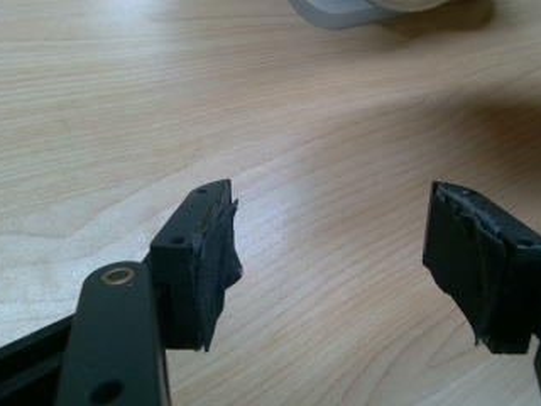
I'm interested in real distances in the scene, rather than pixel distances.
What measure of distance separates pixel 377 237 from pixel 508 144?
13.4 centimetres

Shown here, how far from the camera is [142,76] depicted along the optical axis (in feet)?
0.616

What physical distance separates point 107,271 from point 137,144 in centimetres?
11.0

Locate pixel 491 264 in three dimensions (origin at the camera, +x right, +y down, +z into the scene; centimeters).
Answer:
(4.6, 1.3, 7.4)

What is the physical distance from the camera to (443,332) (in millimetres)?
172

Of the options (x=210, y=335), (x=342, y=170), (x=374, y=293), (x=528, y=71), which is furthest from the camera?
(x=528, y=71)

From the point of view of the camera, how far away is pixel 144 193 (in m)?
0.164

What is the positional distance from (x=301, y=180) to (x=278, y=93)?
55mm

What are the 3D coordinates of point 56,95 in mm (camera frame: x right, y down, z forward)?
(-97, -49, 172)

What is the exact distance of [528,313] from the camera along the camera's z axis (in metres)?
0.072

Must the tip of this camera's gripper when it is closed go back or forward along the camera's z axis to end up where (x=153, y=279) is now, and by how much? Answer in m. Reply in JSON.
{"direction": "back", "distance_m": 0.037}

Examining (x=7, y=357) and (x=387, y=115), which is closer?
(x=7, y=357)

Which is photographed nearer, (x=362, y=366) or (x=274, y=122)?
(x=362, y=366)

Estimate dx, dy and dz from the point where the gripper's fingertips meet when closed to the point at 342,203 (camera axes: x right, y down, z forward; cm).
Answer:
(2.0, -0.2, 7.6)

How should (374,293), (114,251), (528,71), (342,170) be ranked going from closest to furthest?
(114,251) → (374,293) → (342,170) → (528,71)

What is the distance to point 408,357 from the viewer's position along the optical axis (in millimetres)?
162

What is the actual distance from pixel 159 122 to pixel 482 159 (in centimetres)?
19.5

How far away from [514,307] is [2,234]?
16.7cm

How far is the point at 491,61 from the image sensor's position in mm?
273

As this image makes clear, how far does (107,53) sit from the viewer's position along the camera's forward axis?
0.188m

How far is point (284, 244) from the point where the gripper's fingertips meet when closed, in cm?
6.3

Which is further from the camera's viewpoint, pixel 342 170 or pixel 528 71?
pixel 528 71

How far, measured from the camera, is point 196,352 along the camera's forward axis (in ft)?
0.469

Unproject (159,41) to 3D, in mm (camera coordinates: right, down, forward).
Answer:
(-59, -86, 200)

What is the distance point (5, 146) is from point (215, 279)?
4.93 inches

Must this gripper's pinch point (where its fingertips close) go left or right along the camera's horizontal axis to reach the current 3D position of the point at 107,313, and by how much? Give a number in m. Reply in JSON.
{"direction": "left", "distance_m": 0.044}

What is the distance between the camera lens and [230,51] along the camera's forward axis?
0.210 meters
